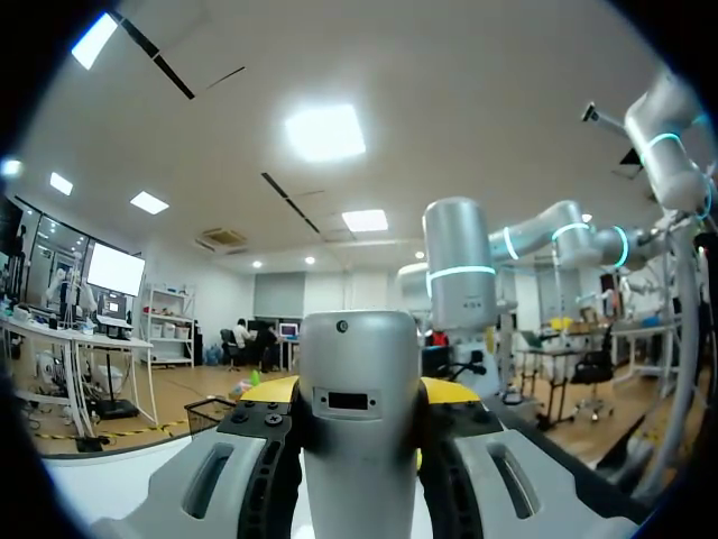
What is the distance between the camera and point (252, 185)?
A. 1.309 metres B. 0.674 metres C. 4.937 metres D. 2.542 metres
D
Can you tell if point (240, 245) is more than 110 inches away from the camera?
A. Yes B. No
A
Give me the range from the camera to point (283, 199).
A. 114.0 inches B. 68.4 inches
A
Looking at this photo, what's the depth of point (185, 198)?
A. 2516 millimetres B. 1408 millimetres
A
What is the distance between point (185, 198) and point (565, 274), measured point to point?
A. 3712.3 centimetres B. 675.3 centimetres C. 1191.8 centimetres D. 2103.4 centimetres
B
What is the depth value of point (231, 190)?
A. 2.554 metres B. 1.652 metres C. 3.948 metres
A
